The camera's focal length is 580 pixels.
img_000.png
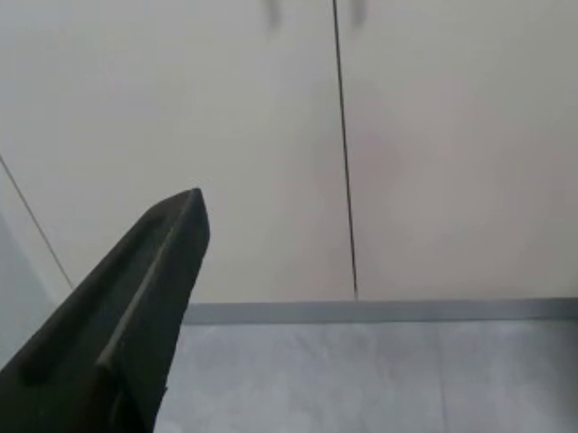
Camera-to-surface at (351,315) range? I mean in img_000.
Maybe 964 mm.
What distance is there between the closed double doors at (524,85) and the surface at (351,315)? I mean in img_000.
It's about 507 mm.
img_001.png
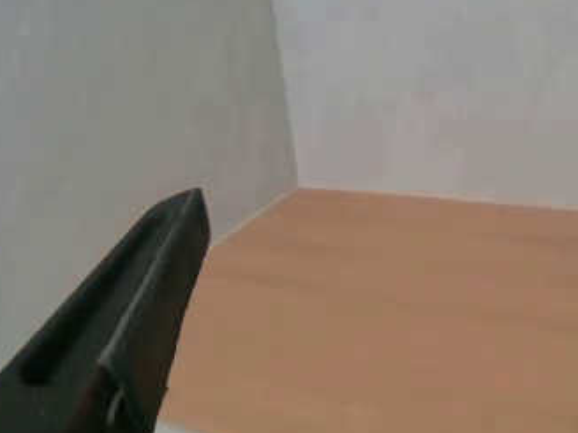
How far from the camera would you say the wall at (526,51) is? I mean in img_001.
The depth is 820 mm.
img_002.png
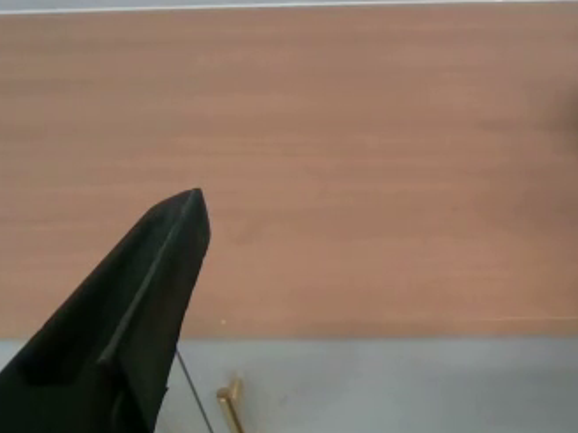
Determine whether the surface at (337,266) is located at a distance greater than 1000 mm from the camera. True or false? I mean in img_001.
false
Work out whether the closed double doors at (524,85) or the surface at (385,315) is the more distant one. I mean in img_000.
The more distant is the surface at (385,315).
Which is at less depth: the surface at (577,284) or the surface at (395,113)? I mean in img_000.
Closer: the surface at (395,113)
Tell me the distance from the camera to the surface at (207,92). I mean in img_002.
The depth is 663 mm.
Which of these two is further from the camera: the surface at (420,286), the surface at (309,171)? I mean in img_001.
Farther: the surface at (309,171)
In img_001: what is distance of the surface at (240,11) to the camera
The surface at (240,11) sits about 938 mm away.
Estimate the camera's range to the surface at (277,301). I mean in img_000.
882 mm, roughly.
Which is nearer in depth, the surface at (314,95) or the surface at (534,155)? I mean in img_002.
Looks like the surface at (534,155).
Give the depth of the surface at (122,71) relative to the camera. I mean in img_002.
Looks like 730 mm.
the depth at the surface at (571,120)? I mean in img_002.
543 mm.
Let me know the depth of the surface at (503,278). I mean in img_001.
I'd estimate 682 mm.
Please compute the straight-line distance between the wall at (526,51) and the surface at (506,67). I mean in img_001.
Somewhere around 37 mm.
